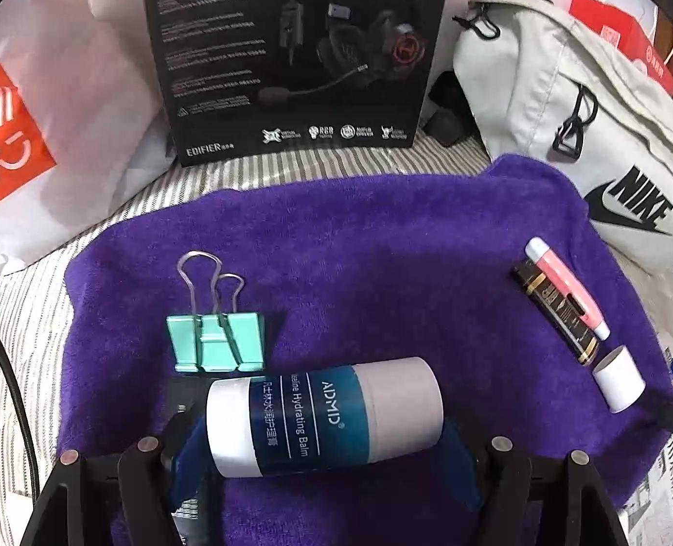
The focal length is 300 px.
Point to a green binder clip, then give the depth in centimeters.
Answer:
(216, 340), 11.7 centimeters

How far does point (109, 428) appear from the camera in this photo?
0.083m

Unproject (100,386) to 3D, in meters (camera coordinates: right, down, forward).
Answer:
(-0.098, 0.044, 0.089)

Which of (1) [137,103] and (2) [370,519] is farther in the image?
(1) [137,103]

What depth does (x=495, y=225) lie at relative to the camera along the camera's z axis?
0.609 ft

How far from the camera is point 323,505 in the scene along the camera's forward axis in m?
0.091

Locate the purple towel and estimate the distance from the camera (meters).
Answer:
(378, 259), 0.166 meters

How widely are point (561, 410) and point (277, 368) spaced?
0.155 metres

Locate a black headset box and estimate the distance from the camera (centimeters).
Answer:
(295, 60), 17.5 centimeters

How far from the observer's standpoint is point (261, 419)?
0.079 meters

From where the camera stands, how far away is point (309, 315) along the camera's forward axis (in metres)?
0.144

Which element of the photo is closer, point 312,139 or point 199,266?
point 199,266

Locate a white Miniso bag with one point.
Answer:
(13, 128)

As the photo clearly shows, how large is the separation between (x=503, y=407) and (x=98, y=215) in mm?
294

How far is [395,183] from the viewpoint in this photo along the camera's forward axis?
163mm

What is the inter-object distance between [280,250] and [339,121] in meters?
0.137

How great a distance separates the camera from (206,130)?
20.3cm

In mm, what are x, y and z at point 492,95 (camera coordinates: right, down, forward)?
(144, -168, 213)

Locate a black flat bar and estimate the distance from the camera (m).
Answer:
(193, 517), 0.075 m

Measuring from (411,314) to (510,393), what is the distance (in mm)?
68

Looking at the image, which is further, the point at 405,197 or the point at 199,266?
the point at 405,197

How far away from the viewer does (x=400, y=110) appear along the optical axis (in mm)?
226
